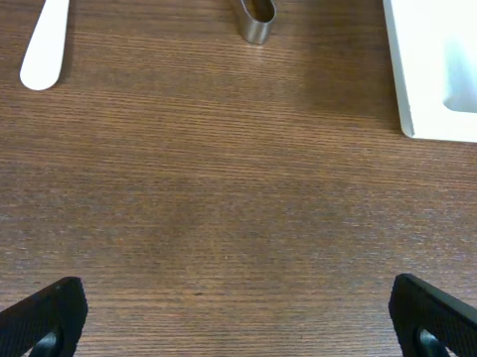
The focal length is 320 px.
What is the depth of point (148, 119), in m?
0.19
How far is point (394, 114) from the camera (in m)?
0.21
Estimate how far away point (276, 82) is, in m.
0.21
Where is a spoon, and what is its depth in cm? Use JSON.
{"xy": [42, 65], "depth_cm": 19.5}
